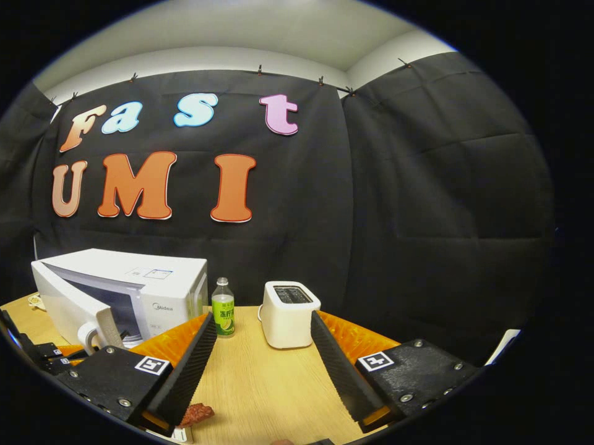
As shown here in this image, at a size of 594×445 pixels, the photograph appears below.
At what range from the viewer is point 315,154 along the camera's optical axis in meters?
0.867

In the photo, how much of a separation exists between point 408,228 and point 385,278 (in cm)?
24.4

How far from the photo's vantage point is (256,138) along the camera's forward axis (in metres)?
0.767

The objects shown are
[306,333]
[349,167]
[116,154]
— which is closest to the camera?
[306,333]

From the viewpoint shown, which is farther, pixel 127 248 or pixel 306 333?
pixel 127 248

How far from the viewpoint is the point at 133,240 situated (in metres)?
0.589

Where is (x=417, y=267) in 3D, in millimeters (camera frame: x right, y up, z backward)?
(469, -186, -636)

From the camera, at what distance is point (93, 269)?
23.9 cm

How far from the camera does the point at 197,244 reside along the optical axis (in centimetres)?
68.8

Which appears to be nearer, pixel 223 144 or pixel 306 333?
pixel 306 333

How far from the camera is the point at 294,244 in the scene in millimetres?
825

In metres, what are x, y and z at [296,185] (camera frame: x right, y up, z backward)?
(-0.001, 0.177, -0.827)

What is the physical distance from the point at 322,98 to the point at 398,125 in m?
0.473

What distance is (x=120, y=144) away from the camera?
1.775 ft

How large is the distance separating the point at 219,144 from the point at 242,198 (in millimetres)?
280

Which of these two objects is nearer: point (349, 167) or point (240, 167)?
point (240, 167)

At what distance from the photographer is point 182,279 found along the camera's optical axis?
1.073 feet

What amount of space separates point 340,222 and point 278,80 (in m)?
0.919

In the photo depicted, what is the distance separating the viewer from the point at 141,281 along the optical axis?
0.261m

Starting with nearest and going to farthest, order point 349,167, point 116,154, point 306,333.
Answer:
point 306,333 → point 116,154 → point 349,167

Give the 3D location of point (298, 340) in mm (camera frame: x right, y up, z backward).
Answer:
(19, -337, -420)

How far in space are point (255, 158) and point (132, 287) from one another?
693 mm

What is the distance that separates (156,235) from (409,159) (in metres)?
1.085
